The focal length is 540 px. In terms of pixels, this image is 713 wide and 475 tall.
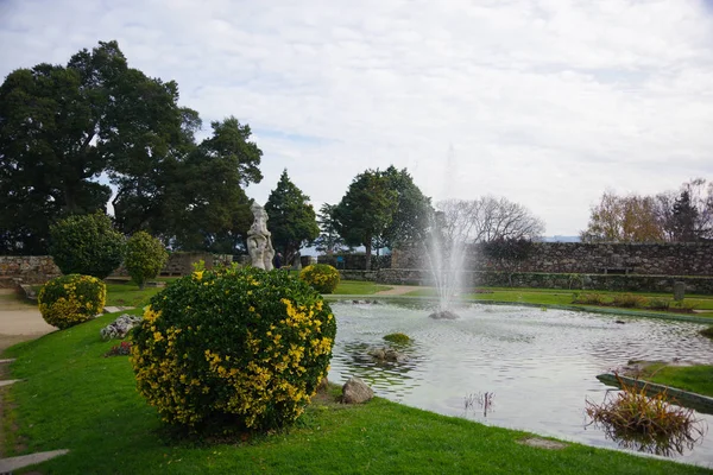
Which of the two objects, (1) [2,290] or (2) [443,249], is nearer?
(1) [2,290]

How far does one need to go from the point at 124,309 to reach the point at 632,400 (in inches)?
631

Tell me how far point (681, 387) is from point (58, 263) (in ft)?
75.9

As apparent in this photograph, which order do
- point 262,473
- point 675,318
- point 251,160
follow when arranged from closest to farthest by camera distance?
point 262,473, point 675,318, point 251,160

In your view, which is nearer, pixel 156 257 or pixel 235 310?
pixel 235 310

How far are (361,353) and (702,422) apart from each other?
5.96m

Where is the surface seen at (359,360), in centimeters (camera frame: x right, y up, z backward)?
(6, -233, -1016)

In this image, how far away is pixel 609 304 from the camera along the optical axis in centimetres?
2109

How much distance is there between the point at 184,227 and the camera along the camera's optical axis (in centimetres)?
3603

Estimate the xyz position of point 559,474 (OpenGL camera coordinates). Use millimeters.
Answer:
(1692, -1979, -4469)

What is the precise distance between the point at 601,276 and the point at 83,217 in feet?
82.8

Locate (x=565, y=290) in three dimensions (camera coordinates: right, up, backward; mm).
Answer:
(11014, -2793, -28266)

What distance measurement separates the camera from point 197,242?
124 feet

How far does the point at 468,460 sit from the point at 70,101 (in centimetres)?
3404

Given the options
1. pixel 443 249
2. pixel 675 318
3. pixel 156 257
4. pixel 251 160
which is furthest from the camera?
pixel 443 249

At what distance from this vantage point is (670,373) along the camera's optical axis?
344 inches

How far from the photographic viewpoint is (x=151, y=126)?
114ft

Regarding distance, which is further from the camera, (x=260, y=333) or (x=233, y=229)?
(x=233, y=229)

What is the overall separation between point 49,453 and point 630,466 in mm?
5826

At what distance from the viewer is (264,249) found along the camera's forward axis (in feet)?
79.3

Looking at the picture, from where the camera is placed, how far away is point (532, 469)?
15.0ft

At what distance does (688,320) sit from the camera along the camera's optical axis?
16.9 metres

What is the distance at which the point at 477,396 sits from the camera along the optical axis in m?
7.54
